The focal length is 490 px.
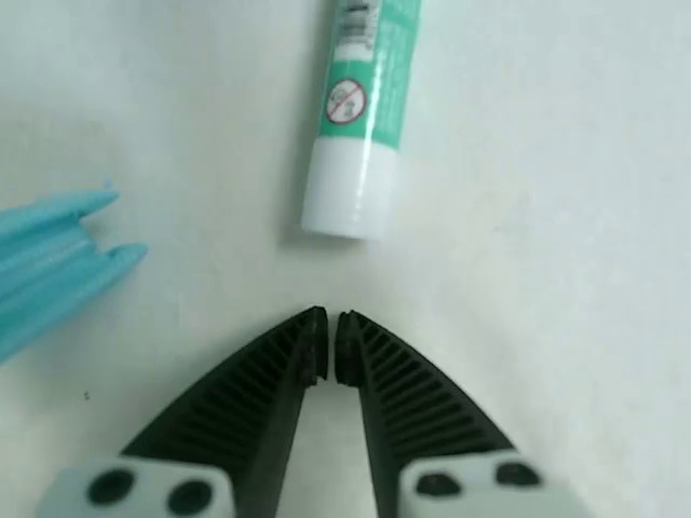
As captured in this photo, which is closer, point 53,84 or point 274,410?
point 274,410

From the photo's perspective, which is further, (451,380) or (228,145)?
(228,145)

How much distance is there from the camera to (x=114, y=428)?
144 mm

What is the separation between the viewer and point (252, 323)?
0.142 metres

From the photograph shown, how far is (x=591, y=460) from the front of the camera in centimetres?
13.0

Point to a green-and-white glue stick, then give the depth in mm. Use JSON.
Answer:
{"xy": [362, 119], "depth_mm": 130}

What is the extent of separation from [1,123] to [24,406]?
0.089 metres

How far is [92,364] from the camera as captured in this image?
0.147m

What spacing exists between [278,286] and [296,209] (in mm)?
23

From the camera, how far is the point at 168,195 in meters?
0.146

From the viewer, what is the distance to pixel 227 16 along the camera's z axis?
0.481 ft

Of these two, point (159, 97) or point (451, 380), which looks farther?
point (159, 97)

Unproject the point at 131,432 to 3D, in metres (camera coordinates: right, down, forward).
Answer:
(-0.066, 0.051, 0.144)

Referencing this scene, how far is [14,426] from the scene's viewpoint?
148mm

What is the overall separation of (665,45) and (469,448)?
0.398 ft

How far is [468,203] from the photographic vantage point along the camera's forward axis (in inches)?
5.44

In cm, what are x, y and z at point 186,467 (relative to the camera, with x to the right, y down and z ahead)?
(-2.6, 3.2, 7.6)
